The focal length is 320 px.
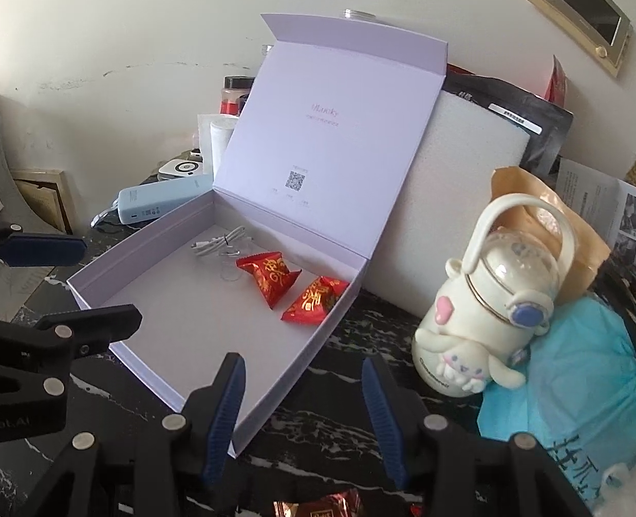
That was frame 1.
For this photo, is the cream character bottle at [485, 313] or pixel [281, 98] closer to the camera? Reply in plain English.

The cream character bottle at [485, 313], it seems.

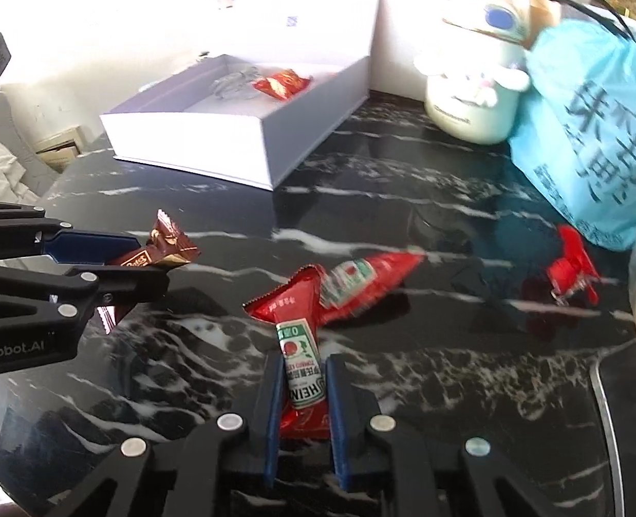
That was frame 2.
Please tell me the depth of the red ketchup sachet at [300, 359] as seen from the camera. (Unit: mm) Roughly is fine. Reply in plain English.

Estimated at 111 millimetres.

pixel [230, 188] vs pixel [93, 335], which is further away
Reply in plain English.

My answer is pixel [230, 188].

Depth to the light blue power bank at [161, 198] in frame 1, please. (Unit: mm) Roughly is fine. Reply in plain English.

414 millimetres or so.

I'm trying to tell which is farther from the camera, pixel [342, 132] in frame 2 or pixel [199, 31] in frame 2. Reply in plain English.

My answer is pixel [199, 31] in frame 2.

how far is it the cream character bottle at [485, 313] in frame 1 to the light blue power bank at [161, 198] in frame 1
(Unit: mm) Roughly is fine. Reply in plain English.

About 427 millimetres apart.

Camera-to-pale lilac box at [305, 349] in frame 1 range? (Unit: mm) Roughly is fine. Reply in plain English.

I'd estimate 242 millimetres.

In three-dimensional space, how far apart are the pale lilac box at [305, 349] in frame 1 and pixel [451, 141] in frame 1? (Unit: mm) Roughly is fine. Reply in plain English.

About 250 millimetres apart.

